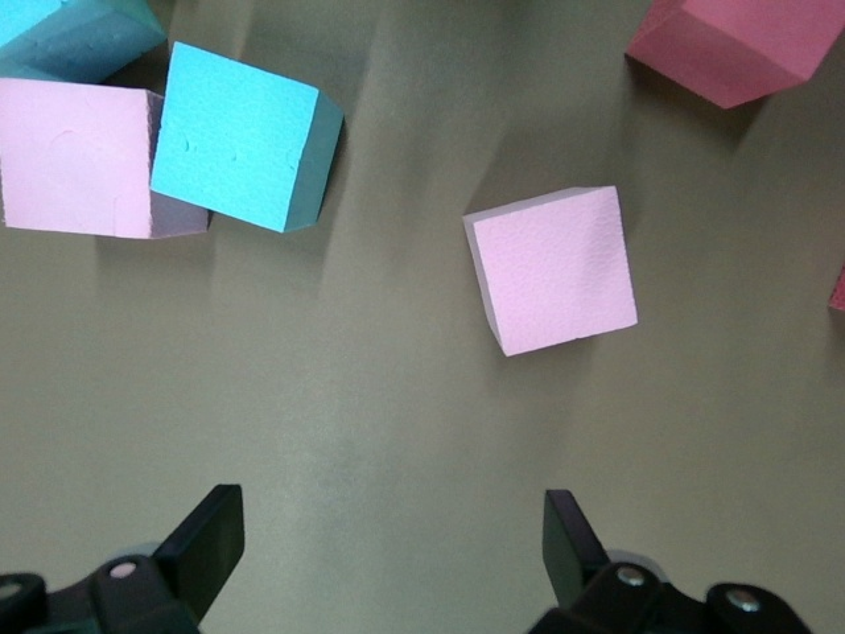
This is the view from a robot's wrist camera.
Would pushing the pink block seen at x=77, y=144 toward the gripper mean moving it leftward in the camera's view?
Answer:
no
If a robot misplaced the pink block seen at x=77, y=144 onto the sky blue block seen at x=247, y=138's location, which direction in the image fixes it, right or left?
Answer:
left
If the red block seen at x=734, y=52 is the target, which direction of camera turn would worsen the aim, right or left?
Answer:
left
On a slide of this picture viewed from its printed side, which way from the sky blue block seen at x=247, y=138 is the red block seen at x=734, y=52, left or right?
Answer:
right
